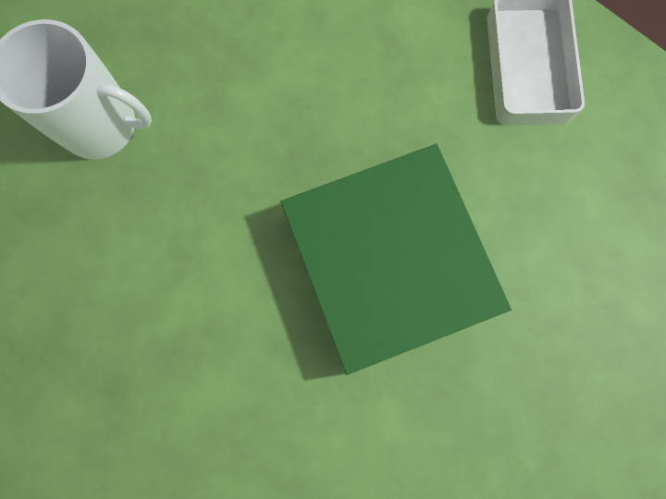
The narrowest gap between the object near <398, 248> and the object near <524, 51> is 3.5 in.
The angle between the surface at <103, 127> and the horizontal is 88 deg.
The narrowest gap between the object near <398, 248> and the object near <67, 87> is 5.9 in.
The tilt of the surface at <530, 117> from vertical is 1 deg.
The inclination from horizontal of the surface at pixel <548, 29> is 0 deg.
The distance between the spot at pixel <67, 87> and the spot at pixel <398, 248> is 14.8 in.
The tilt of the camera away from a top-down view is 11 deg.
